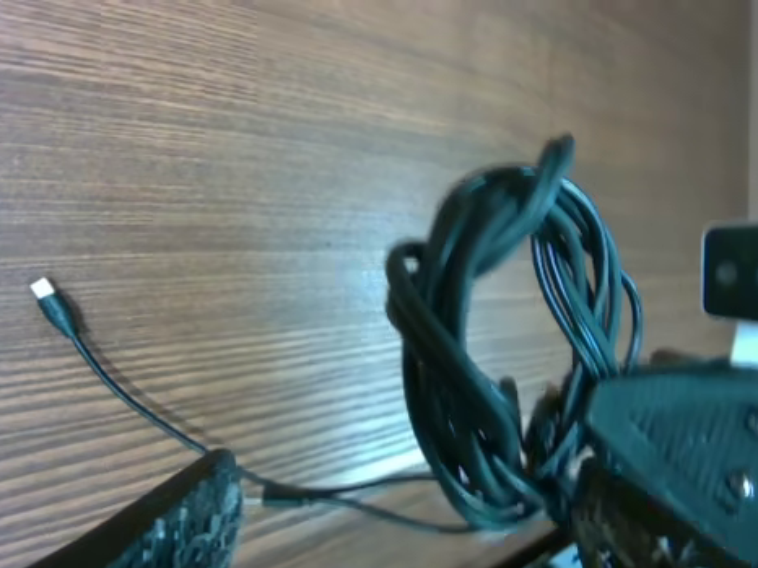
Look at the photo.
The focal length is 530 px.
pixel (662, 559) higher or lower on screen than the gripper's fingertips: lower
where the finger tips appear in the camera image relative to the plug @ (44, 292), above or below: below
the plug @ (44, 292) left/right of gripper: left
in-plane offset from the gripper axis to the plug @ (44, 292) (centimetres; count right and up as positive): -16.4, -3.0
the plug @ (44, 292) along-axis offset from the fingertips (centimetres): 13.9
